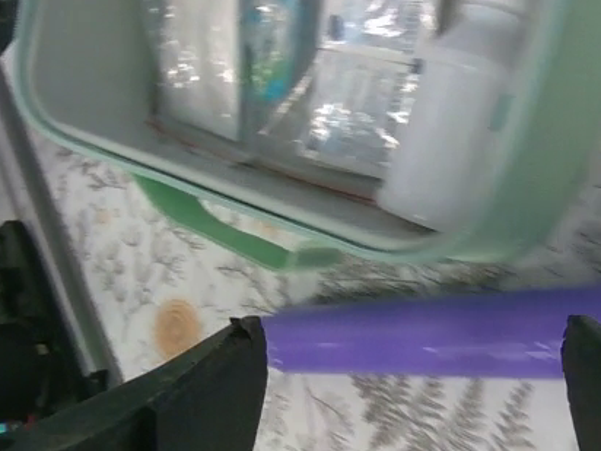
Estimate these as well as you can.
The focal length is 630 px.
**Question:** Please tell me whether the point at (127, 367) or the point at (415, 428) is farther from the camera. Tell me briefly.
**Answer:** The point at (127, 367) is further away.

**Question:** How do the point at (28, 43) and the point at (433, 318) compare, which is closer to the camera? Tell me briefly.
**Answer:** That would be the point at (433, 318).

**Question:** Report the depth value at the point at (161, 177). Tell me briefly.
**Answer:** Depth: 26.1 cm.

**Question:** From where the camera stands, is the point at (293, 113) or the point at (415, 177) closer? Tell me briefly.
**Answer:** It's the point at (415, 177).

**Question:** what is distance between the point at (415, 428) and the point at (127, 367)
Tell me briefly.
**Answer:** About 19.8 cm.

